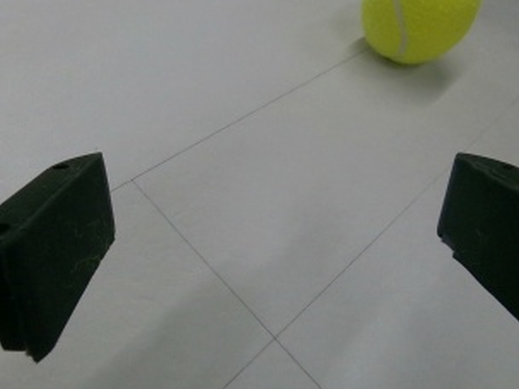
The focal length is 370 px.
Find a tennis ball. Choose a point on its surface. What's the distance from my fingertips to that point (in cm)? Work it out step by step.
Where the fingertips would meet: at (268, 186), depth ≈ 10.8 cm
Tennis ball: at (414, 28), depth ≈ 20.3 cm
Forward = object depth - fingertip depth = 20.3 - 10.8 = 9.5 cm
Right of the fingertips ≈ 8.5 cm
Down from the fingertips ≈ -9.2 cm
Total distance = √(forward² + right² + down²) = √(9.5² + 8.5² + (-9.2)²) = 15.7 cm
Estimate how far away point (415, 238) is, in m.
0.163
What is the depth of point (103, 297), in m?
0.132
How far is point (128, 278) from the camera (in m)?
0.137
